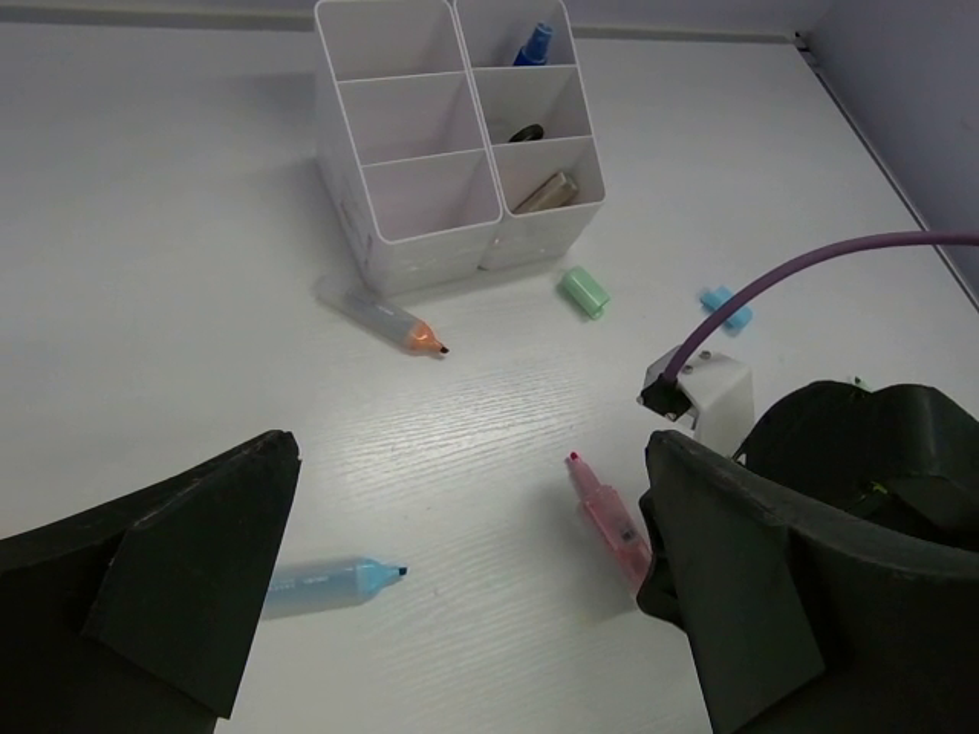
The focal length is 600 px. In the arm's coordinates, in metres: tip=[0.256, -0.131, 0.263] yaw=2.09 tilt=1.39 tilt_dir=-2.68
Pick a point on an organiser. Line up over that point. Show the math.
Organiser: pixel (422, 95)
Spot straight below the gripper: (373, 590)
Error right in the picture ≈ -0.005 m, ignoring height (the point only appears right of the landing spot because of the viewpoint)
Error up in the picture ≈ 0.314 m
Picture right, in the arm's axes = (cos(yaw), sin(yaw)) = (cos(2.09), sin(2.09)) = (-0.496, 0.868)
Picture up, in the arm's axes = (-sin(yaw), cos(yaw)) = (-0.868, -0.496)
Move = error right * picture right + error up * picture up = -0.005 * (-0.496, 0.868) + 0.314 * (-0.868, -0.496) = (-0.270, -0.160) m
Goal = tip + move = (0.256, -0.131) + (-0.270, -0.160) = (-0.014, -0.291) m
Length of the move = sqrt((-0.270)^2 + (-0.160)^2) = 0.314 m
Lined up before the move (within 0.02 m)? 0.314 >= 0.02, so no
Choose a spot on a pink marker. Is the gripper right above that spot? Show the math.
Pink marker: pixel (600, 497)
Spot straight below the gripper: (373, 590)
Error right in the picture ≈ 0.154 m
Error up in the picture ≈ 0.070 m
Picture right, in the arm's axes = (cos(yaw), sin(yaw)) = (cos(2.09), sin(2.09)) = (-0.496, 0.868)
Picture up, in the arm's axes = (-sin(yaw), cos(yaw)) = (-0.868, -0.496)
Move = error right * picture right + error up * picture up = 0.154 * (-0.496, 0.868) + 0.070 * (-0.868, -0.496) = (-0.137, 0.099) m
Goal = tip + move = (0.256, -0.131) + (-0.137, 0.099) = (0.119, -0.032) m
Length of the move = sqrt((-0.137)^2 + 0.099^2) = 0.169 m
Lined up (within 0.02 m)? 0.169 >= 0.02, so no
